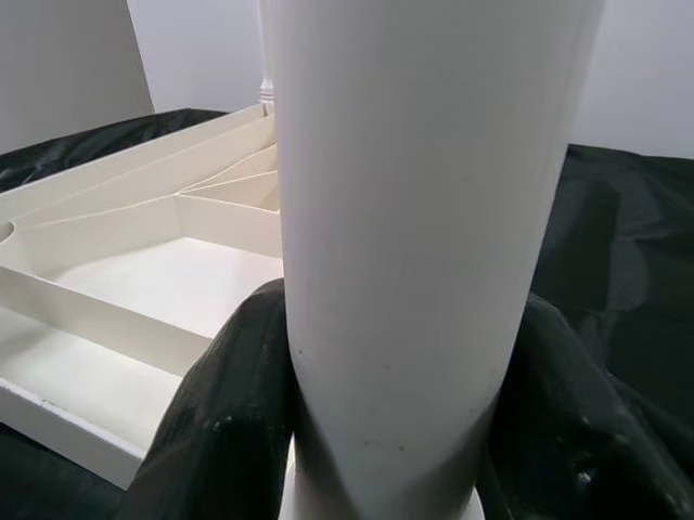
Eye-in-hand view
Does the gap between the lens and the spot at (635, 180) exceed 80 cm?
nope
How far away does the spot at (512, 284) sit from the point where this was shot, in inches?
2.2 in or so.
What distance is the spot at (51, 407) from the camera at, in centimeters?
I'd say 17.0 cm.
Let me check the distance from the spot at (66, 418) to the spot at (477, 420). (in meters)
roughly 0.168 m
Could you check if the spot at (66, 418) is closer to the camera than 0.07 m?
nope
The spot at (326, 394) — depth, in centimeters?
I'd say 6.1 cm.
